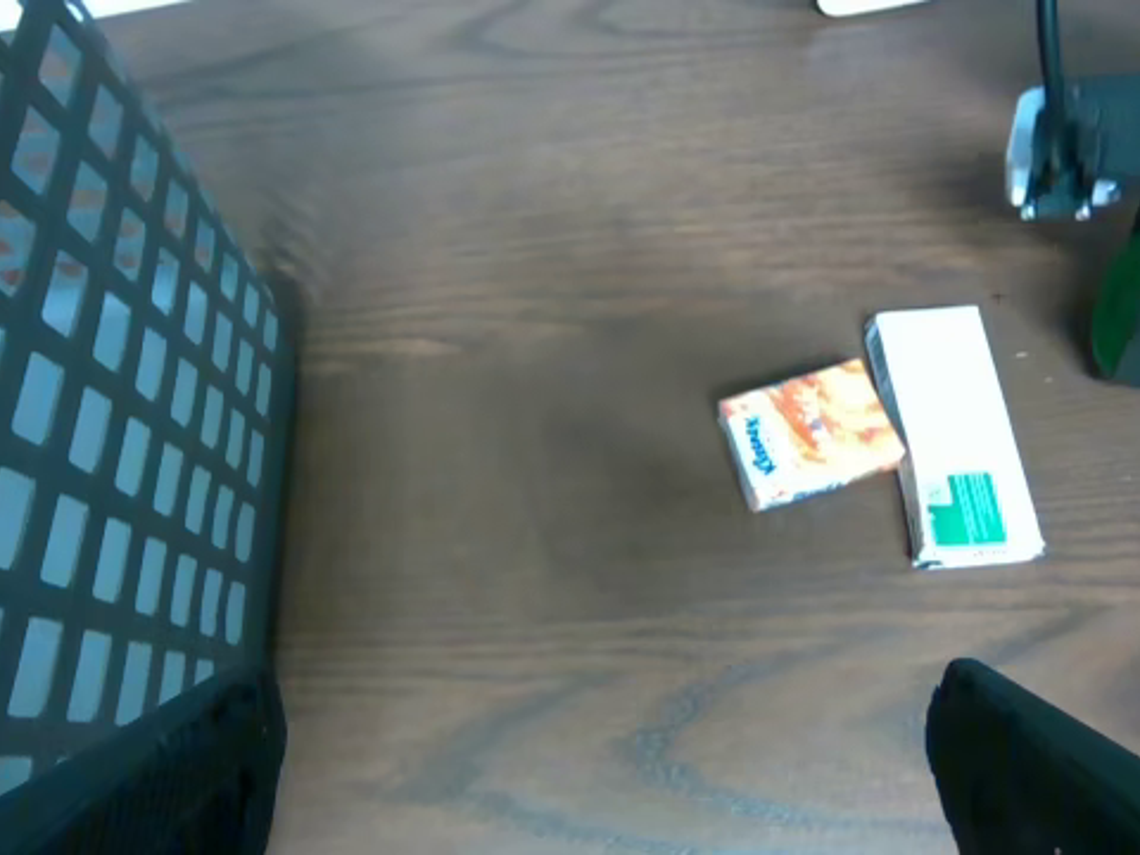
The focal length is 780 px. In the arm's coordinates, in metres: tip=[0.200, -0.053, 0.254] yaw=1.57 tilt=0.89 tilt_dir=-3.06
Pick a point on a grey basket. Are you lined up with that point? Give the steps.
Grey basket: at (67, 376)
Where the gripper would land if lowered vertically: (662, 759)
Gap right in the image ≈ -0.176 m
Gap up in the image ≈ 0.103 m
Image right, in the arm's axes = (cos(yaw), sin(yaw)) = (cos(1.57), sin(1.57)) = (0.001, 1.000)
Image up, in the arm's axes = (-sin(yaw), cos(yaw)) = (-1.000, 0.001)
Move = gap right × image right + gap up × image up = -0.176 × (0.001, 1.000) + 0.103 × (-1.000, 0.001) = (-0.103, -0.176) m
New position = tip + move = (0.200, -0.053) + (-0.103, -0.176) = (0.097, -0.229) m
Length of the move = √((-0.103)² + (-0.176)²) = 0.204 m
Lined up (within 0.02 m)? 0.204 ≥ 0.02, so no
